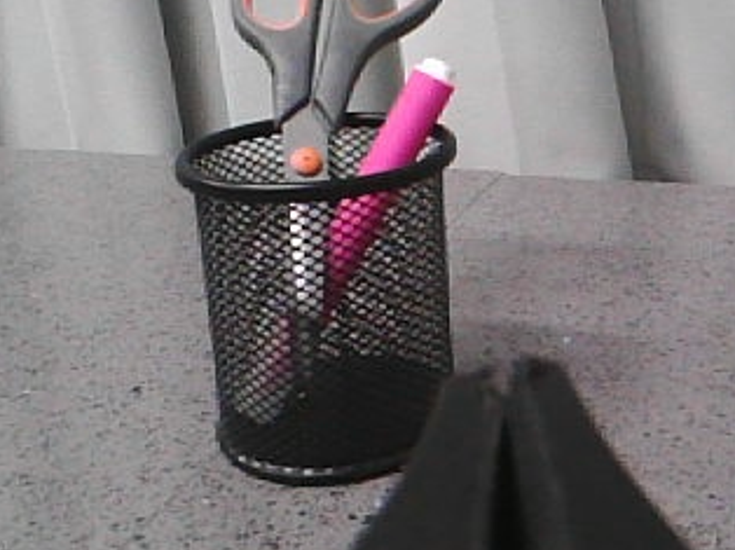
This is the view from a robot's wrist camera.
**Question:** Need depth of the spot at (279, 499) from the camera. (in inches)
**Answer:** 14.7 in

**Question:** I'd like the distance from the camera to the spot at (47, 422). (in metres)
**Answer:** 0.435 m

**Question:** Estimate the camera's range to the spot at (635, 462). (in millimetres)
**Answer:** 365 mm

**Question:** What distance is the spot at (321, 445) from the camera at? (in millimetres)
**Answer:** 380 mm

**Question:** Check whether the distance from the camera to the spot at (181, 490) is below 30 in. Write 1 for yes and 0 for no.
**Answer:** 1

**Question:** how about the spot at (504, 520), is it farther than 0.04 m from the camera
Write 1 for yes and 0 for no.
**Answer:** 1

